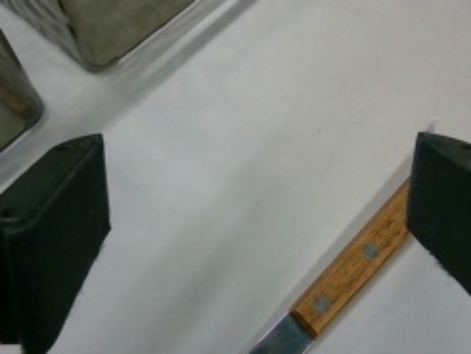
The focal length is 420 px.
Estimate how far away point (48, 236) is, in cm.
6.9
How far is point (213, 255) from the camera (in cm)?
16.4
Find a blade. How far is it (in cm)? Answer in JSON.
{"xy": [291, 337], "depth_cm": 14.4}
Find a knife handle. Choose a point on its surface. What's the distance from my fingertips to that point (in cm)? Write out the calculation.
Where the fingertips would meet: at (261, 156), depth ≈ 11.4 cm
Knife handle: at (353, 266), depth ≈ 15.3 cm
Forward = object depth - fingertip depth = 15.3 - 11.4 = 3.9 cm
Right of the fingertips ≈ 3.7 cm
Down from the fingertips ≈ 4.3 cm
Distance = sqrt(forward^2 + right^2 + down^2) = sqrt(3.9^2 + 3.7^2 + 4.3^2) = 6.9 cm
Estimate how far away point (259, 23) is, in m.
0.228
